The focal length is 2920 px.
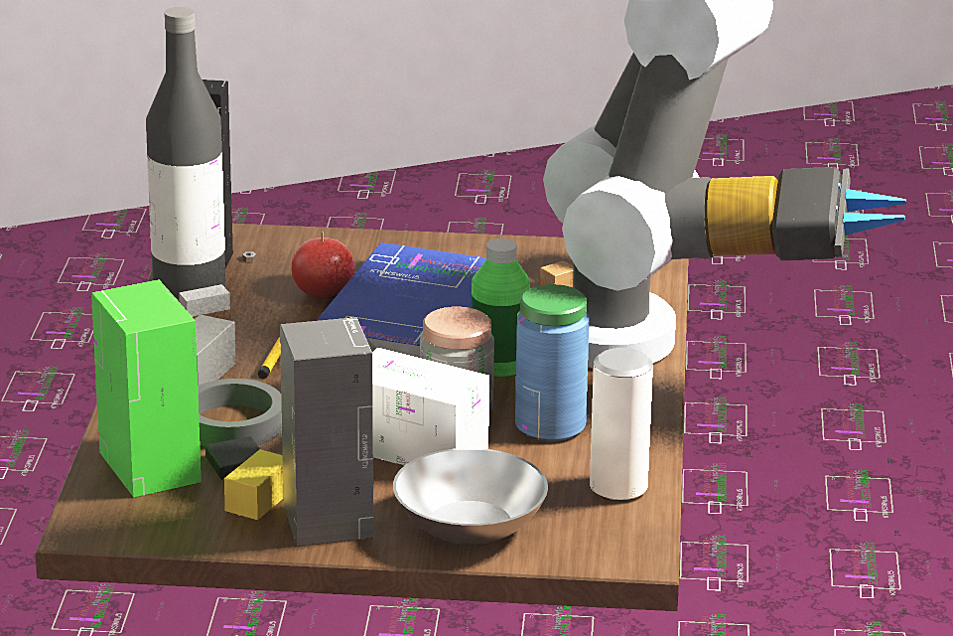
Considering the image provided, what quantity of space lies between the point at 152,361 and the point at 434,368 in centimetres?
27.5

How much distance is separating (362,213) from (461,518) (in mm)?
2832

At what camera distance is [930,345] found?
16.280ft

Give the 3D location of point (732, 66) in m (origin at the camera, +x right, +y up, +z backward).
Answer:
(0.507, 0.499, -5.798)

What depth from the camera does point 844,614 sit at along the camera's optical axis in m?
4.197

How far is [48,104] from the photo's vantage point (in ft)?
17.309

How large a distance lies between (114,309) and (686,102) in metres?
0.560

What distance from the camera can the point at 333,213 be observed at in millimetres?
5418

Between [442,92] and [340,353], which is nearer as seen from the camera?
[340,353]

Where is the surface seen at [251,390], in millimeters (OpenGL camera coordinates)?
(-215, -69, -2801)

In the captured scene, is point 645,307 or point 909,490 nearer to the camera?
point 645,307

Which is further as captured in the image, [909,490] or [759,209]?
[909,490]

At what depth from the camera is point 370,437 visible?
2.548 metres

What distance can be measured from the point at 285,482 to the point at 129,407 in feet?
0.506

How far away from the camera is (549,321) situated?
8.844ft

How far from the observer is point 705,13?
2668mm

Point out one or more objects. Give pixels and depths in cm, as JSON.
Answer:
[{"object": "pen", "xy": [270, 361], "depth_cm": 287.5}, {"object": "block", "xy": [205, 300], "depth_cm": 298.2}]

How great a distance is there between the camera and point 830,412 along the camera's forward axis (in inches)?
186.70
